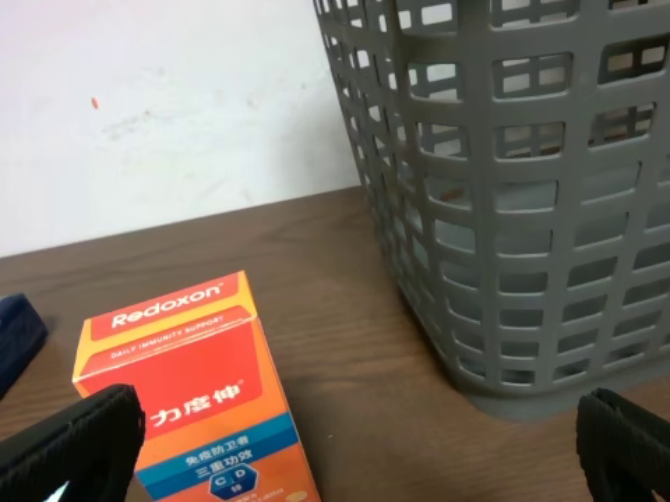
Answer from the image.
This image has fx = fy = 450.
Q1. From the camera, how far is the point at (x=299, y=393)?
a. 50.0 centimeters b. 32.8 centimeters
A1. b

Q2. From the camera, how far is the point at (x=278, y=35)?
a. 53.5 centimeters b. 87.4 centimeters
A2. a

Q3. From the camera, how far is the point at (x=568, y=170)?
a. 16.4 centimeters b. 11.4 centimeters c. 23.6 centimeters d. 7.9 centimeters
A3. a

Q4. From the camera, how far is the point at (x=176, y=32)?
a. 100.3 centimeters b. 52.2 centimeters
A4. b

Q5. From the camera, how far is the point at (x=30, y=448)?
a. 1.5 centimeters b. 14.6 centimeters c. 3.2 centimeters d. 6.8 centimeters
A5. d

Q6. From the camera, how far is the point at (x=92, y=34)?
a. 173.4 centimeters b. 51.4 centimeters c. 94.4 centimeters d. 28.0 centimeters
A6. b

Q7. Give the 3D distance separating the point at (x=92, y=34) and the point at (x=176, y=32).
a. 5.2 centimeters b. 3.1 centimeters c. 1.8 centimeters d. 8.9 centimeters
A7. d

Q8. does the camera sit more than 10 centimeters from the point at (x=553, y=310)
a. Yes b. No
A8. a

